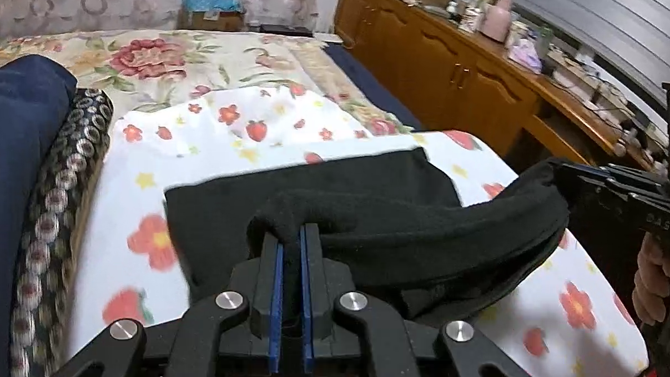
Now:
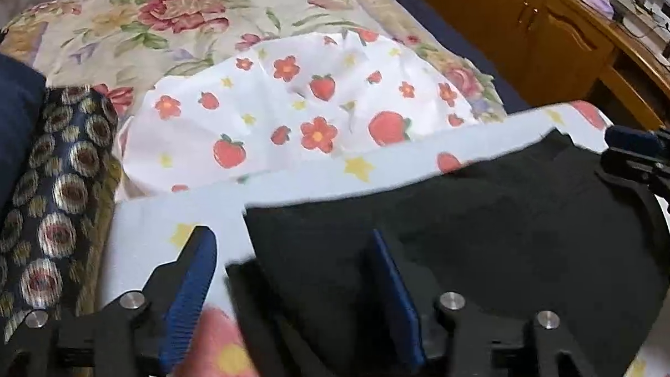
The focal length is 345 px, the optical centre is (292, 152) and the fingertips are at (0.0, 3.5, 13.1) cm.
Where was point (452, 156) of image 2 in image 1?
[317, 155]
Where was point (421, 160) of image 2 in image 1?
[292, 157]
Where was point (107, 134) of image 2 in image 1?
[104, 125]
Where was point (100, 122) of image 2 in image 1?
[100, 118]
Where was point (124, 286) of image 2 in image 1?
[102, 215]
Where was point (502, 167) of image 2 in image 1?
[358, 165]
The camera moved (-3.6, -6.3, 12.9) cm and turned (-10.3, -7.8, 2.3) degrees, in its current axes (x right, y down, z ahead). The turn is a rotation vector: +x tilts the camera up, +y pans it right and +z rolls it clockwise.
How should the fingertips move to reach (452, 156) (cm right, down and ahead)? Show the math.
Match in image 1: (317, 155)
Lens distortion: too large to triangulate
Estimated depth ≈ 21.2 cm
Right of the camera ≈ 10.6 cm
Down from the camera ≈ 0.3 cm
Offset = (right, down, depth) - fingertips = (10.6, 0.3, 21.2) - (0.0, 3.5, 13.1) = (10.6, -3.2, 8.1) cm
Between the fingers? no
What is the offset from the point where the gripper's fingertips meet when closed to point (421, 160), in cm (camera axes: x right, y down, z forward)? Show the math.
Match in image 1: (292, 157)
Lens distortion: too large to triangulate
Estimated depth ≈ 20.8 cm
Right of the camera ≈ 8.2 cm
Down from the camera ≈ 0.5 cm
Offset = (right, down, depth) - fingertips = (8.2, 0.5, 20.8) - (0.0, 3.5, 13.1) = (8.2, -3.0, 7.7) cm
Between the fingers? no
